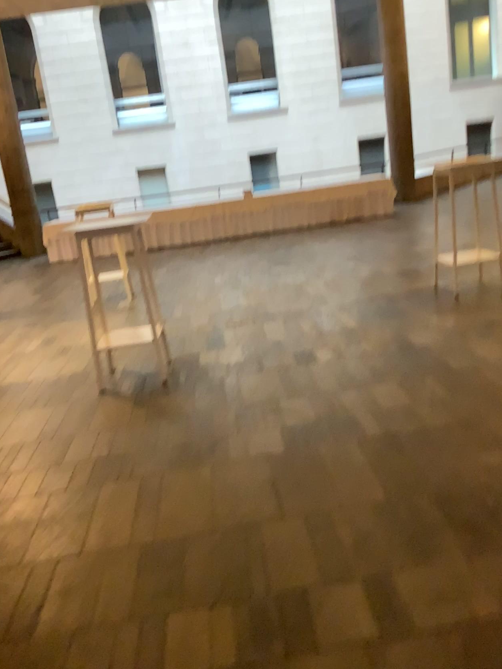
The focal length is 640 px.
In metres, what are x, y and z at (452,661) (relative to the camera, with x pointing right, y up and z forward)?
(0.60, -0.97, 1.92)

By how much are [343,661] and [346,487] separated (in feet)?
3.31

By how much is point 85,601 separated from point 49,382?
2.84m

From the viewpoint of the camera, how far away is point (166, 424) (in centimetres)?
394

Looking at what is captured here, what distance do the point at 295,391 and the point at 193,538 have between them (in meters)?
1.60

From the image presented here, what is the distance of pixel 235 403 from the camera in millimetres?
4100

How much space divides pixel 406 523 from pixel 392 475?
0.39 meters

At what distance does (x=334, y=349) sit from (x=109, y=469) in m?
2.06

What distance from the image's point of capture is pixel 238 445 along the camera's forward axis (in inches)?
138

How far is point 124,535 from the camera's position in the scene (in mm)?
2799

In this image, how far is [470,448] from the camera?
10.2 ft

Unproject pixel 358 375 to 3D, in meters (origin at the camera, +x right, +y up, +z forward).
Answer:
(0.72, -0.28, 4.24)

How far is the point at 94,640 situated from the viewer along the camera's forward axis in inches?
86.9

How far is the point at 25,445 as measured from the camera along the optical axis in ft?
12.8

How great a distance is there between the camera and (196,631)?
2.18 m

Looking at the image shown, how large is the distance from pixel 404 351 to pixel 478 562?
2377 millimetres

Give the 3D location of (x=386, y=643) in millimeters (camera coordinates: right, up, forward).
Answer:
(420, -960, 2011)

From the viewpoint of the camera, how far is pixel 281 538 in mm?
2623
